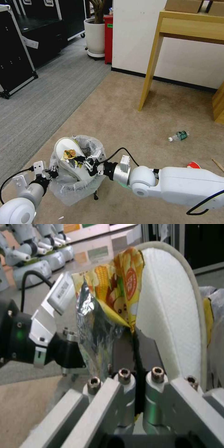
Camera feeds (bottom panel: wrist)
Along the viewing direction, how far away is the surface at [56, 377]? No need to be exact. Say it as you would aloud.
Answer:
seventy-three centimetres
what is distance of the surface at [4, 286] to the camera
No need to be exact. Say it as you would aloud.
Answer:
two hundred fifty centimetres
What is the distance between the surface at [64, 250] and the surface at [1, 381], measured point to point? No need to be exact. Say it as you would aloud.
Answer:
three hundred one centimetres
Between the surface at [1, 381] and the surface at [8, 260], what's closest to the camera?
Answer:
the surface at [1, 381]
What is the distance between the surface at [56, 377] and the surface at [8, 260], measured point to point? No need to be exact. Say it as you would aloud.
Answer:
two hundred sixteen centimetres
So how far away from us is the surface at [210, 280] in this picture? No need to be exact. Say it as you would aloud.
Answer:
one hundred eleven centimetres
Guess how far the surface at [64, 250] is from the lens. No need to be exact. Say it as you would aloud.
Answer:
three hundred thirty-two centimetres
